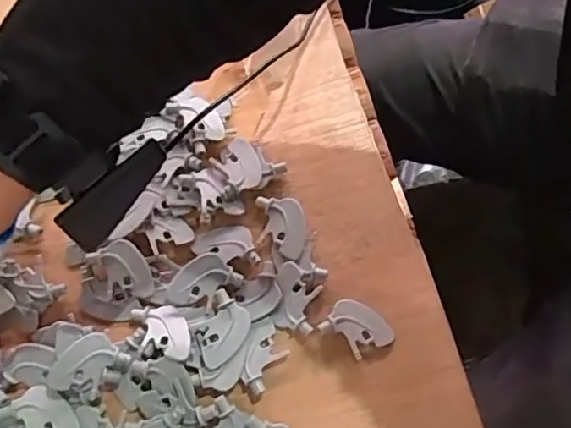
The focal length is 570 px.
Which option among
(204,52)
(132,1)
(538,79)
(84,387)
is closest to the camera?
(132,1)

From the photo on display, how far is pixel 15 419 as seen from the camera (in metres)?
0.347

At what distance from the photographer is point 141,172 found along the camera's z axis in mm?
315

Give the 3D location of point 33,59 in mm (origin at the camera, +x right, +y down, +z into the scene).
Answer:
(-114, -70, 256)

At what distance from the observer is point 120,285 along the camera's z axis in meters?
0.383

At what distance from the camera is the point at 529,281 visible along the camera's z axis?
669mm

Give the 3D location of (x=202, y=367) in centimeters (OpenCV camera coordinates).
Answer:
(-5.4, 9.9, 36.8)

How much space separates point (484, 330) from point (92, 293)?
464 millimetres

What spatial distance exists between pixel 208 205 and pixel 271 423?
15.1 cm

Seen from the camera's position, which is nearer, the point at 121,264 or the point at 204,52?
the point at 204,52

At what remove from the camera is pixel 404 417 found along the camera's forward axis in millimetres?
371

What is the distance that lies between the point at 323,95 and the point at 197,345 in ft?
0.696

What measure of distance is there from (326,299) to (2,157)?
221 millimetres

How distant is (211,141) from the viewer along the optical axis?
42.1 cm

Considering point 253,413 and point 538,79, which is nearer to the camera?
point 253,413

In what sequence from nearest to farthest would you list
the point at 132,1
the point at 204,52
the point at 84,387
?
the point at 132,1, the point at 204,52, the point at 84,387

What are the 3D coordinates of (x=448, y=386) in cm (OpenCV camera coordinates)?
(10.7, 11.3, 37.7)

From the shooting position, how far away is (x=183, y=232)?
401mm

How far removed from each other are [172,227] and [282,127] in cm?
11.3

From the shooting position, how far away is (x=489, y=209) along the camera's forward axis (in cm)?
69.6

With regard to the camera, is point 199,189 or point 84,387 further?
point 199,189

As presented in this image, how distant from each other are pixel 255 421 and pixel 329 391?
0.052m

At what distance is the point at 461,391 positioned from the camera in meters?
0.375
